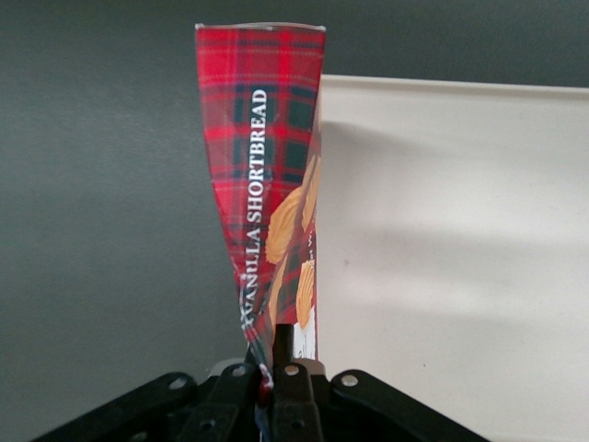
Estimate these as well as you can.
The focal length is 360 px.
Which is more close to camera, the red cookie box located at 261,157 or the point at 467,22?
The nearer one is the red cookie box located at 261,157.
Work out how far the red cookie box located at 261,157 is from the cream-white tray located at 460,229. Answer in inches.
Looks like 8 inches.
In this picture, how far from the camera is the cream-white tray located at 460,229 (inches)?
It's 10 inches away.
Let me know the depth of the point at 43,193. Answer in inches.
11 inches from the camera.
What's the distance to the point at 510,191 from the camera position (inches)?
10 inches or so.
